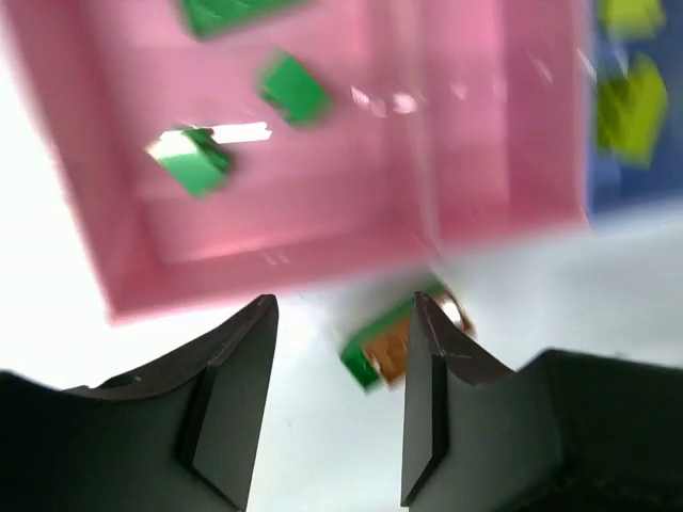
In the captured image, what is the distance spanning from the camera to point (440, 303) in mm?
254

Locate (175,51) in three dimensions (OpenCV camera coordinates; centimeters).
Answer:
(-8.7, -10.9, 21.8)

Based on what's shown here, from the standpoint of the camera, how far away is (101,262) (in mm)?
177

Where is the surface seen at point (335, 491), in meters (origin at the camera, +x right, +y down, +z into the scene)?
(-0.004, 0.175, 0.315)

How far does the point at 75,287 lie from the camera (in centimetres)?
24.9

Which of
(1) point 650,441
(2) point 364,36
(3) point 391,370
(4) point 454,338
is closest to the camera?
(1) point 650,441

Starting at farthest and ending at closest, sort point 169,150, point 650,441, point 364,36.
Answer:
point 364,36 → point 169,150 → point 650,441

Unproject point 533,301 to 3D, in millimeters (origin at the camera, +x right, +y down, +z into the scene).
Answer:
(131, 28, 286)

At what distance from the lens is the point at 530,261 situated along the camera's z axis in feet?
0.91

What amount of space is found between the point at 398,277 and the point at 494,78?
131 millimetres

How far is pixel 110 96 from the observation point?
0.22 metres

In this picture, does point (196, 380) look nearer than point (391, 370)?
Yes

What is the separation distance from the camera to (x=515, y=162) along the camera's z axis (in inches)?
9.83

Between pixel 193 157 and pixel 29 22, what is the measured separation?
8.0 cm

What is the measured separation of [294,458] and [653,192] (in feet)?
0.95

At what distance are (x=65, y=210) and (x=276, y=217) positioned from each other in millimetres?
120

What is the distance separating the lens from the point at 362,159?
0.24 m

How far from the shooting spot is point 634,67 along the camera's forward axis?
231 mm

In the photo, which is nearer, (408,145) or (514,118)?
(408,145)

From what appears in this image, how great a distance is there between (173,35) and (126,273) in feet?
0.41

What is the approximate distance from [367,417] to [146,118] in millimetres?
238

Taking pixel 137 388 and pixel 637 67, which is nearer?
pixel 137 388

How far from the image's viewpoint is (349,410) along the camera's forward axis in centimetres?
29.5
